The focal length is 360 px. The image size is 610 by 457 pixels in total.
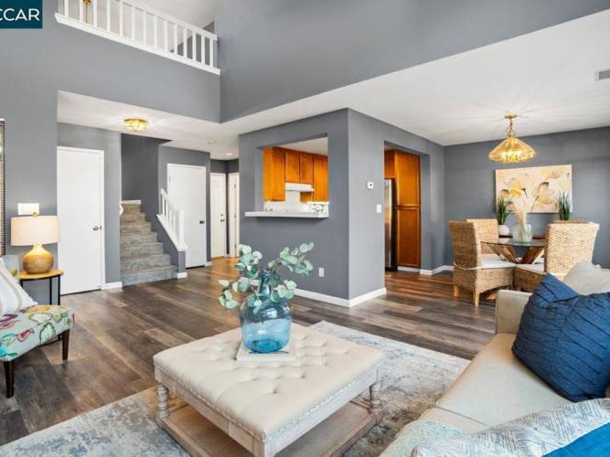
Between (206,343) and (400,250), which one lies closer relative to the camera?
(206,343)

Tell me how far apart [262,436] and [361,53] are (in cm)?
342

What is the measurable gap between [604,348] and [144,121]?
5099 mm

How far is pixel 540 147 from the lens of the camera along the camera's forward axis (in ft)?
19.9

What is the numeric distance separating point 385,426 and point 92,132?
543 centimetres

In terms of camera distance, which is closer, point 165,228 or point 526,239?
point 526,239

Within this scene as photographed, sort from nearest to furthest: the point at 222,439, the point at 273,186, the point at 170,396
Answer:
the point at 222,439
the point at 170,396
the point at 273,186

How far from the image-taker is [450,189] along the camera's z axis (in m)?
7.09

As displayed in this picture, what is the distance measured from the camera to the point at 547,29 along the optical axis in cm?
266

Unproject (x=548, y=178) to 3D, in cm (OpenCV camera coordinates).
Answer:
(391, -80, 600)

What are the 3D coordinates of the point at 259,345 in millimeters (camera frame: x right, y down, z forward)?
(-237, 603, 1828)

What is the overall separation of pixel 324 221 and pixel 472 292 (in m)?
2.28

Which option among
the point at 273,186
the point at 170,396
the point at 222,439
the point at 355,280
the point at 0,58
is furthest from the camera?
the point at 273,186

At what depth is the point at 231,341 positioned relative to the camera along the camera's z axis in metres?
2.05

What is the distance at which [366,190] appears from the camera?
15.6 feet

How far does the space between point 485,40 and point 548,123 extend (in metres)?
3.20

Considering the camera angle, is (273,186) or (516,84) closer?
(516,84)

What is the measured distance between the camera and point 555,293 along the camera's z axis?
1.69m

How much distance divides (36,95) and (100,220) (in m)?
2.26

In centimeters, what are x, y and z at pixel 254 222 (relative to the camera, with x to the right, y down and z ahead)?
(-78, -9, 547)

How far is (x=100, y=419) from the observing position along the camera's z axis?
78.6 inches

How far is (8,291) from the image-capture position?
100 inches

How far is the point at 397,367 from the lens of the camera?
2718mm
